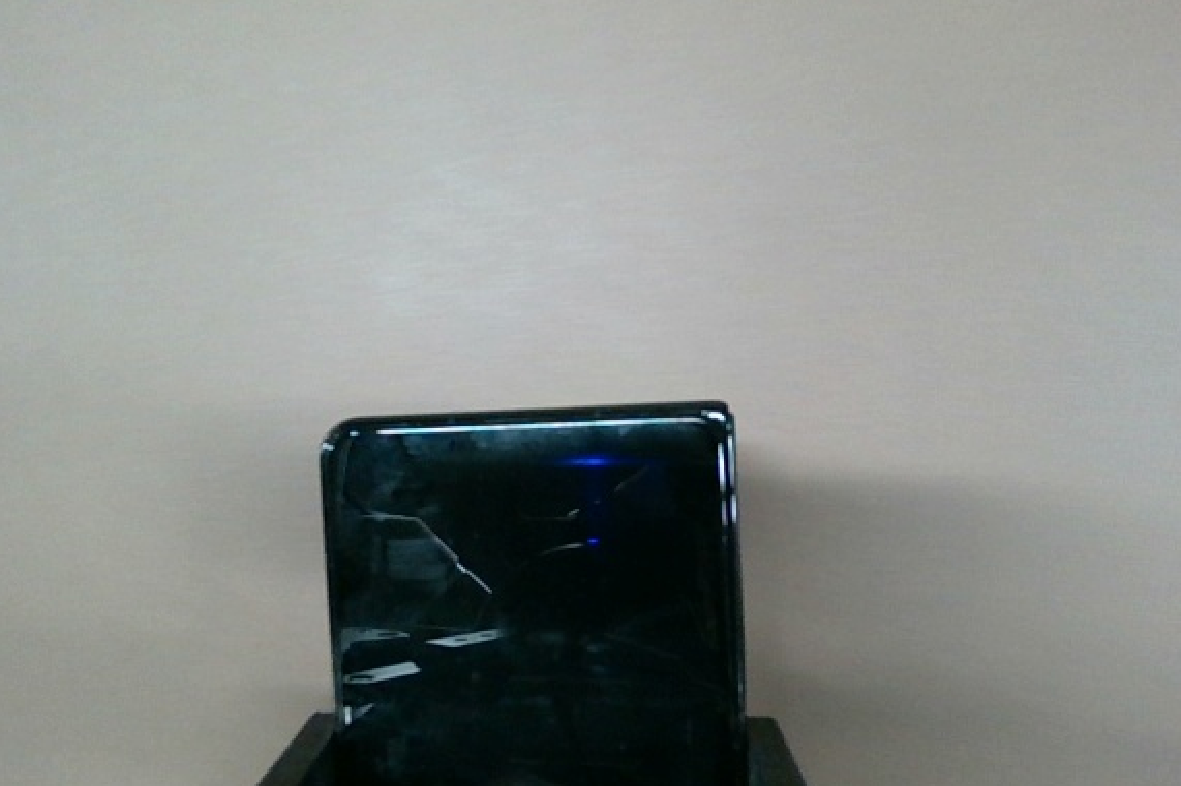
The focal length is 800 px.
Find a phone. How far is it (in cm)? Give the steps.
Position in the image: (534, 563)
Endpoints: (336, 681), (741, 665)
Size in pixels = sqrt((741 - 336)^2 + (681 - 665)^2) = 405 px
Real size: about 6.8 cm
Distance = focal length * real size / size in pixels = 800 * 6.8 / 405 = 13.4 cm
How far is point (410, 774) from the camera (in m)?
0.135
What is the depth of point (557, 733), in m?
0.132
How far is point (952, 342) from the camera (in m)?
0.198
